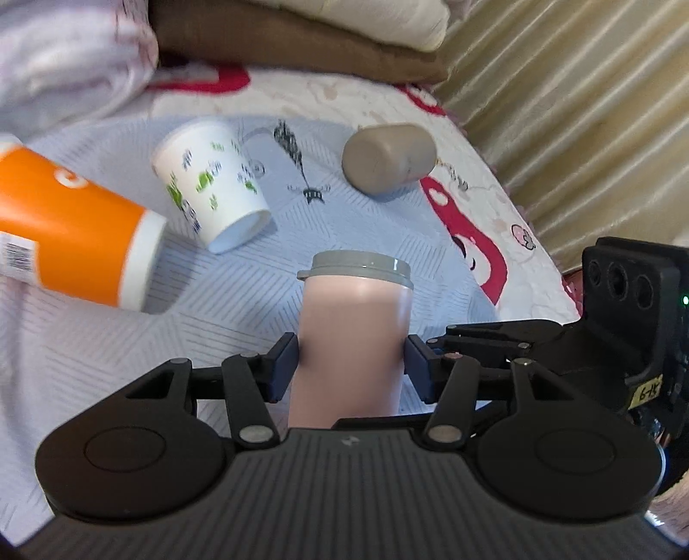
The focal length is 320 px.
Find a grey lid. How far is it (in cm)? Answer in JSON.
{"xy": [359, 265], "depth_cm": 13.1}
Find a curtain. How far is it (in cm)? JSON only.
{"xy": [582, 108], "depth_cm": 65.4}
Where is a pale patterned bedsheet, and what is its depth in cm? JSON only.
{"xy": [240, 310], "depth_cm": 21.3}
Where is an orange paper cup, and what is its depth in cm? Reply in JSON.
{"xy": [73, 233], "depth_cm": 11.7}
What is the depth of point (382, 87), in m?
0.588
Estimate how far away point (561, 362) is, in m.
0.141
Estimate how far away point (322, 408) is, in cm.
12.8
